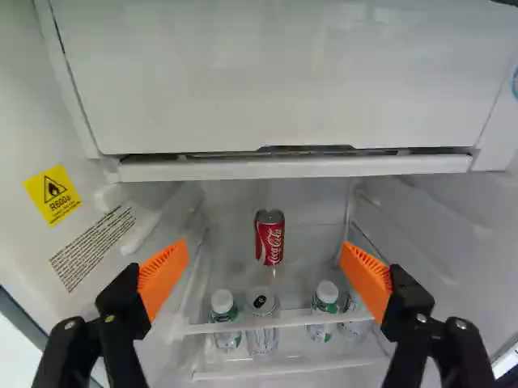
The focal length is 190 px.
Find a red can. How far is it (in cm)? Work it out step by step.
Pixel: (269, 224)
Edge pixels: (269, 212), (269, 265)
Size in pixels = 265 - 212 = 53 px
Actual size ≈ 10.8 cm
Depth = focal length × actual size / size in pixels = 190 × 10.8 / 53 = 38.7 cm
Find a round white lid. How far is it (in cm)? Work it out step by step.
Pixel: (326, 290)
Edge pixels: (316, 292), (337, 292)
Size in pixels = 337 - 316 = 21 px
Actual size ≈ 4.0 cm
Depth = focal length × actual size / size in pixels = 190 × 4.0 / 21 = 36.2 cm
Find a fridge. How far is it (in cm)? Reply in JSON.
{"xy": [432, 210], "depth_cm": 28.0}
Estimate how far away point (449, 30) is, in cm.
12.7
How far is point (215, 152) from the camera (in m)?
0.167
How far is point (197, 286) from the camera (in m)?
0.386
